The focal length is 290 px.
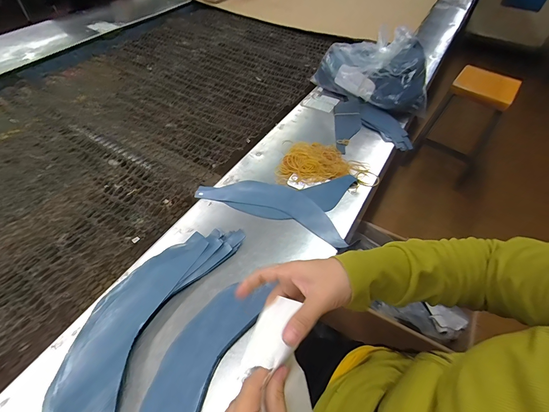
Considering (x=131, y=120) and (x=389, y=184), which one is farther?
(x=389, y=184)

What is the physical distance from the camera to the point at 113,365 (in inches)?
13.26

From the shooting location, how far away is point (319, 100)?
2.510 ft

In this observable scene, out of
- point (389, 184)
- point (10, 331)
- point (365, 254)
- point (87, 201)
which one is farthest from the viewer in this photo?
point (389, 184)

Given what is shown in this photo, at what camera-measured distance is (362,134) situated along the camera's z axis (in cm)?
66.8

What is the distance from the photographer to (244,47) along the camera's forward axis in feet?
3.294

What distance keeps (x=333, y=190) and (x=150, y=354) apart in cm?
39.2

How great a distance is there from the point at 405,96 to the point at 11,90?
103.7 cm

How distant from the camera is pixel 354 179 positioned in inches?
22.47

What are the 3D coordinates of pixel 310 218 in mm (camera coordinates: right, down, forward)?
(64, 22, 507)

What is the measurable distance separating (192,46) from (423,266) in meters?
1.026

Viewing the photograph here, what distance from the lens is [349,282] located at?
0.905 feet

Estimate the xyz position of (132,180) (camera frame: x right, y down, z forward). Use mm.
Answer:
(-293, -54, 590)

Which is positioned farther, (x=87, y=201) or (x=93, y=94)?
(x=93, y=94)

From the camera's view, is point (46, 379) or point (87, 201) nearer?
point (46, 379)

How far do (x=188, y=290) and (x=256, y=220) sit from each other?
159 millimetres

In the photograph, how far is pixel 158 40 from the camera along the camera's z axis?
39.89 inches

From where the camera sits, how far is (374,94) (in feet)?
2.242

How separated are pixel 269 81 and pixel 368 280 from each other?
764 millimetres

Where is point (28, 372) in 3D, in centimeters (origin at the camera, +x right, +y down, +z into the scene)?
(-30.1, 20.5, 35.0)

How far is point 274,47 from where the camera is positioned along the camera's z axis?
1019mm

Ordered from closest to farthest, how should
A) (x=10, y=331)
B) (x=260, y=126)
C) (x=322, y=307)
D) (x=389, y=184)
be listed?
(x=322, y=307)
(x=10, y=331)
(x=260, y=126)
(x=389, y=184)

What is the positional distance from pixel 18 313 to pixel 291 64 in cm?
91.7
